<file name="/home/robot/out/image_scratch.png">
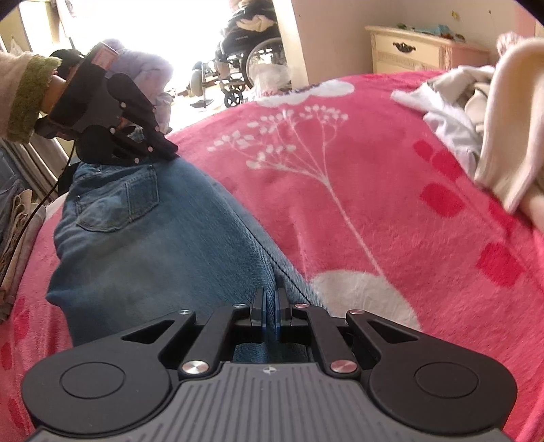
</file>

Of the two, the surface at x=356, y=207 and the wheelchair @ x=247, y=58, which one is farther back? The wheelchair @ x=247, y=58 sits farther back.
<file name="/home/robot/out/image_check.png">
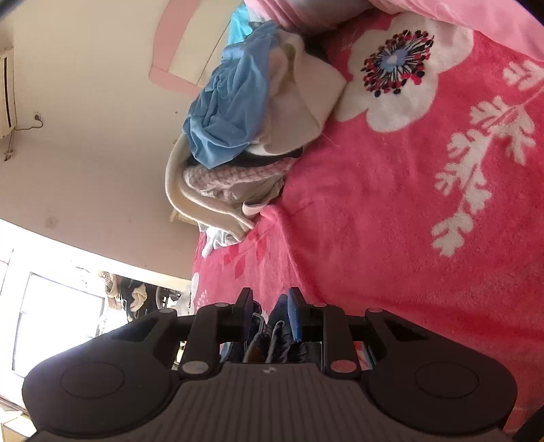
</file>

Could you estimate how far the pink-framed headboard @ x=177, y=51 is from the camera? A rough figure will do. It's about 0.98 m away.
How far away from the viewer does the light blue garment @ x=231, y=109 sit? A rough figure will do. Around 0.32 m.
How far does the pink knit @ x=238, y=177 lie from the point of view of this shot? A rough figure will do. 0.37 m from the camera.
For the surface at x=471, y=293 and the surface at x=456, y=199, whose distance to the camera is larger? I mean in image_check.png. The surface at x=456, y=199 is deeper.
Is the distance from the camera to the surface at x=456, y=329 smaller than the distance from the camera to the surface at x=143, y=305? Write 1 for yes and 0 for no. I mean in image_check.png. 1
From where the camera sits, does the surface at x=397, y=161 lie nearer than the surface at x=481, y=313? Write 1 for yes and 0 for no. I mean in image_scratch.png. 0
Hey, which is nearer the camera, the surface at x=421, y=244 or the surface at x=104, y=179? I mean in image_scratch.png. The surface at x=421, y=244 is the nearer one.
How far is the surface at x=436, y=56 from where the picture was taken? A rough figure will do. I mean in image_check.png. It's roughly 0.17 m from the lens.
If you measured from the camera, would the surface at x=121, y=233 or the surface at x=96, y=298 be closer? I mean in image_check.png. Going with the surface at x=121, y=233.
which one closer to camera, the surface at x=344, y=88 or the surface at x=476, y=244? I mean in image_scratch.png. Looks like the surface at x=476, y=244.
